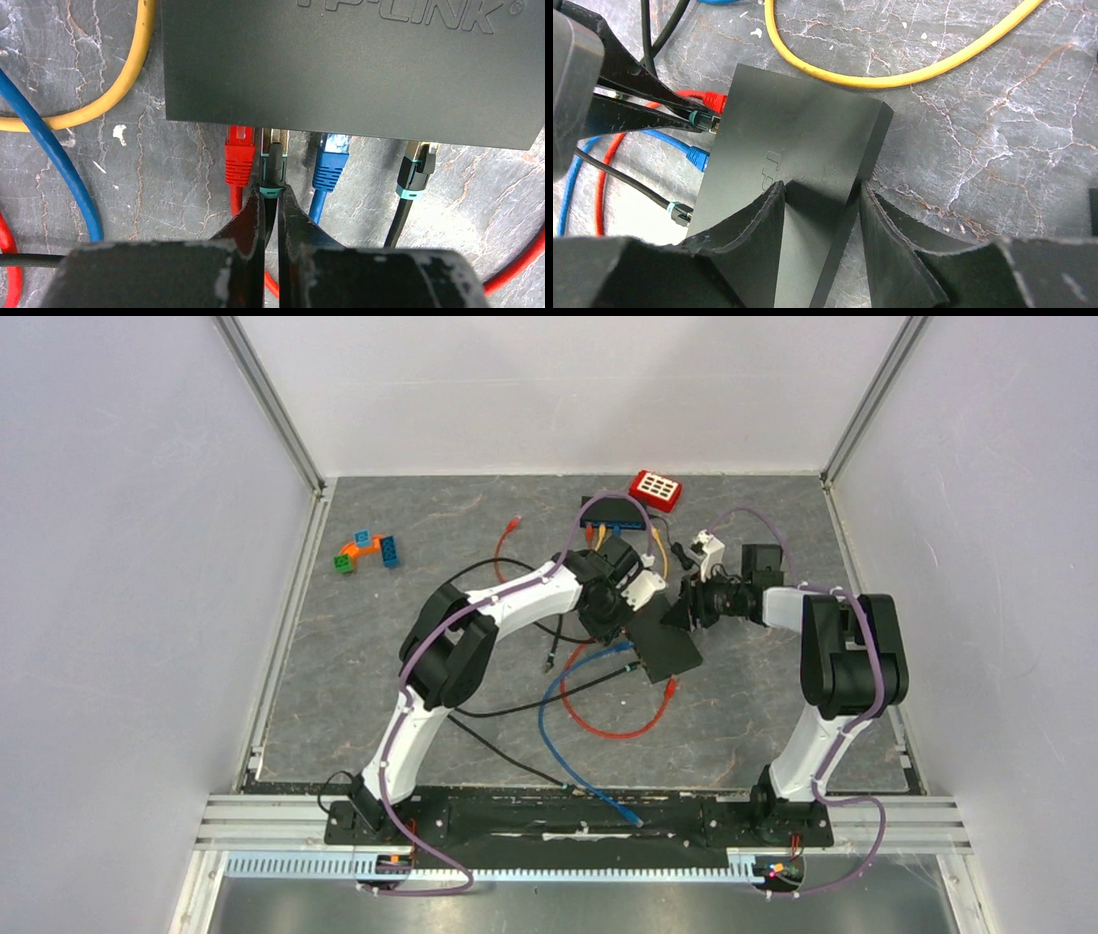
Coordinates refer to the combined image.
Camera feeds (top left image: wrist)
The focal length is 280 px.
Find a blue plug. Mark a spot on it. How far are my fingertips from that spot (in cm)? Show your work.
Where the fingertips would meet: at (272, 189), depth ≈ 14.9 cm
Blue plug: at (330, 163), depth ≈ 12.9 cm
Forward = object depth − fingertip depth = 12.9 − 14.9 = -2.0 cm
Right of the fingertips ≈ 2.6 cm
Down from the fingertips ≈ -1.4 cm
Distance = √(forward² + right² + down²) = √((-2.0)² + 2.6² + (-1.4)²) = 3.6 cm
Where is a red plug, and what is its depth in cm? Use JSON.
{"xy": [239, 157], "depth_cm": 12.4}
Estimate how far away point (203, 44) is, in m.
0.095
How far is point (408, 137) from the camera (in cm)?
11.5
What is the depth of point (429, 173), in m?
0.131
